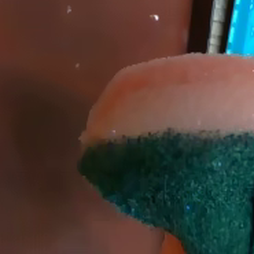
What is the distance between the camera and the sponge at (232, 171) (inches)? 2.9 in
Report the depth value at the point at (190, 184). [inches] 3.0 in
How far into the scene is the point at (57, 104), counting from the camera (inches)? 11.7 in
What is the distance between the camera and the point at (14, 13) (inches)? 11.2 in
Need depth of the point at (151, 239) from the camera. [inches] 12.5 in
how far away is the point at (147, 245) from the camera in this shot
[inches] 12.5 in
